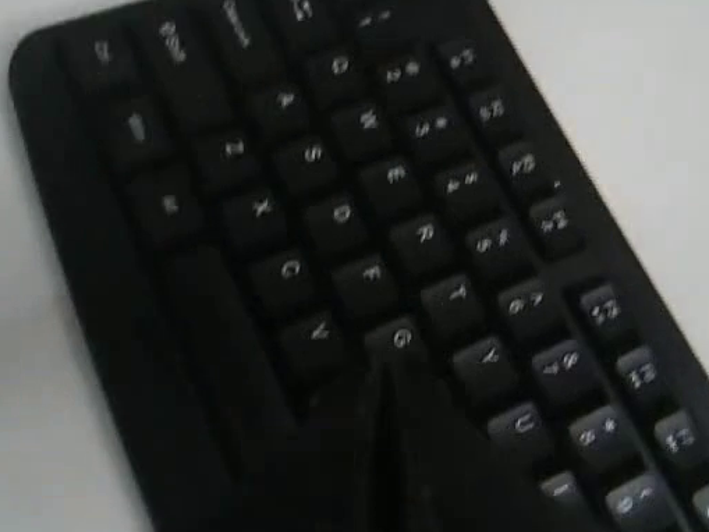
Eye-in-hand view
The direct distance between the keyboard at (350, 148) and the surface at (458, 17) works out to 5.7 cm.
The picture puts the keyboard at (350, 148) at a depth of 18.9 cm.
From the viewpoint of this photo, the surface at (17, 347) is 18.0 cm away.
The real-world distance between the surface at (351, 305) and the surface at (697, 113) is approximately 14.6 cm.
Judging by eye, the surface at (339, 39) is 19.9 cm from the camera.
